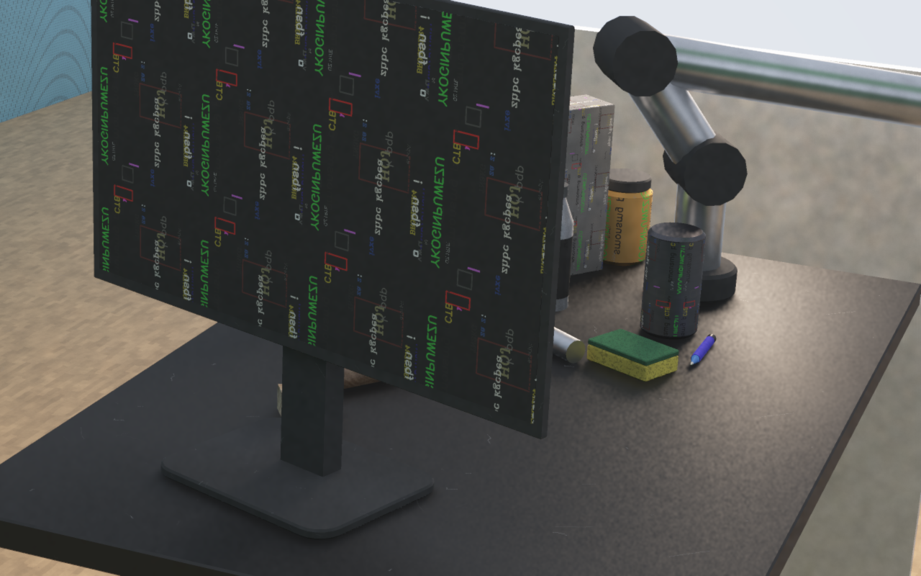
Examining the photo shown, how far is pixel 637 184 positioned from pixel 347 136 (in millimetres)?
829

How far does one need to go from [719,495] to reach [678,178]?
1.943 feet

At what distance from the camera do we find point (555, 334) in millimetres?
2200

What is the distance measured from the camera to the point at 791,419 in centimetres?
206.6

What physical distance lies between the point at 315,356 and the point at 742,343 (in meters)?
0.650

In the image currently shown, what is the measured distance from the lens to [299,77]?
1.740m

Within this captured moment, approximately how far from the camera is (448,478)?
1.886 m

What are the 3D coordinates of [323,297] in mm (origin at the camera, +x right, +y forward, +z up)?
(-123, 1782, -8)

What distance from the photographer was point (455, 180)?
1651 millimetres

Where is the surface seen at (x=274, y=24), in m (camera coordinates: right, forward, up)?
(-0.163, 1.745, 0.231)

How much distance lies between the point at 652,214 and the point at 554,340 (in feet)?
2.349

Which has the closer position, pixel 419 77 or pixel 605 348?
pixel 419 77

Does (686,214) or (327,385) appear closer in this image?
(327,385)

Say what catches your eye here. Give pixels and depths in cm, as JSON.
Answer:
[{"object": "jar", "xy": [627, 217], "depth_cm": 249.3}, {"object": "pen", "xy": [703, 348], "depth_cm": 222.2}]

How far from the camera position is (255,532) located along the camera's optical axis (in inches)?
69.20

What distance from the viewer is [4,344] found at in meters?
4.697

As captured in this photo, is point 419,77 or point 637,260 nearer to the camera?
point 419,77

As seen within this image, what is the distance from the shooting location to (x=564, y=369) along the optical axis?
2168 mm
